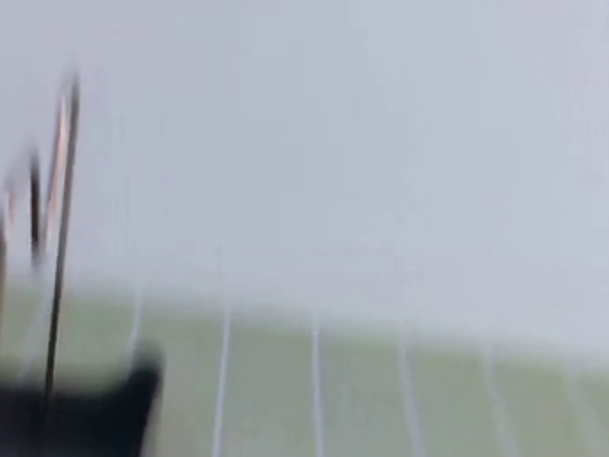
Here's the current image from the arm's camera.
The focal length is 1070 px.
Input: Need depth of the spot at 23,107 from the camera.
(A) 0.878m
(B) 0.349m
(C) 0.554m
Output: C
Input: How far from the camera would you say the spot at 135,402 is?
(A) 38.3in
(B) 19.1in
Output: B
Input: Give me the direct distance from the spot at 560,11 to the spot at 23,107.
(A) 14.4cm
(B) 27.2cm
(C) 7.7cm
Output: B
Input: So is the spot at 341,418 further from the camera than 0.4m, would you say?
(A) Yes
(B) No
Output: A
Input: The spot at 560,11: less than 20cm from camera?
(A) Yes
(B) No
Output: B
